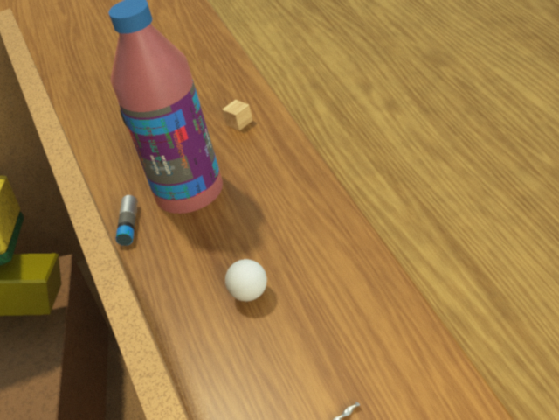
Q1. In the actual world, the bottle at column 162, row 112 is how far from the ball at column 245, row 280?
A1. 5.9 inches

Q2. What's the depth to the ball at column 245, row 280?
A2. 23.0 inches

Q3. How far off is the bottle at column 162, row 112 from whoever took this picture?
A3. 24.7 inches

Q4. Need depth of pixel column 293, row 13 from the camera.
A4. 106.8 inches

